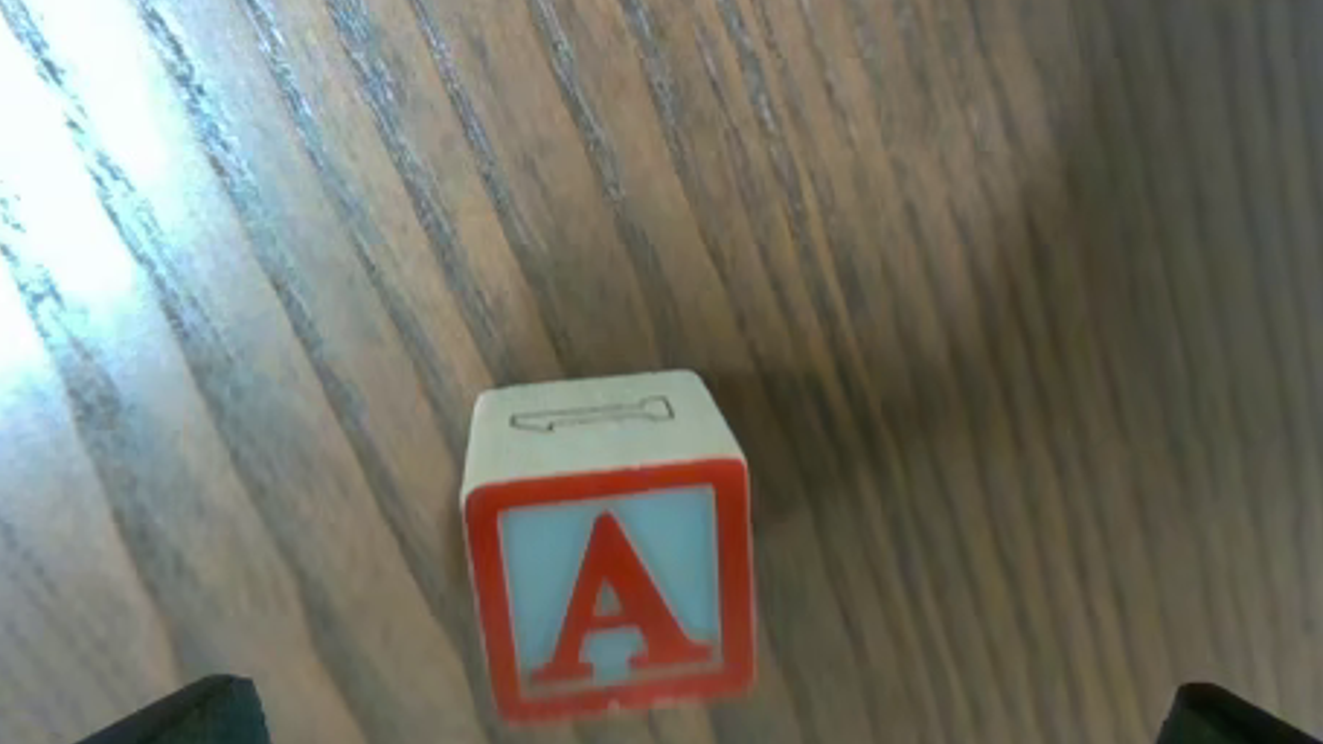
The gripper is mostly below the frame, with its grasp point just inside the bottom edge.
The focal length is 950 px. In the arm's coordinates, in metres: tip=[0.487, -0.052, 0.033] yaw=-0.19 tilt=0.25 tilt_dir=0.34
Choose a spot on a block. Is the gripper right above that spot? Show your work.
Block: at (609, 521)
Where the gripper would land: (672, 667)
Offset right in the picture ≈ -0.007 m
Offset up in the picture ≈ 0.018 m
Picture right, in the arm's axes = (cos(yaw), sin(yaw)) = (cos(-0.19), sin(-0.19)) = (0.982, -0.189)
Picture up, in the arm's axes = (-sin(yaw), cos(yaw)) = (0.189, 0.982)
Move = offset right × picture right + offset up × picture up = -0.007 × (0.982, -0.189) + 0.018 × (0.189, 0.982) = (-0.003, 0.019) m
Goal = tip + move = (0.487, -0.052) + (-0.003, 0.019) = (0.484, -0.033) m
Distance to move = √((-0.003)² + 0.019²) = 0.019 m
Lined up (within 0.02 m)? 0.019 < 0.02, so yes
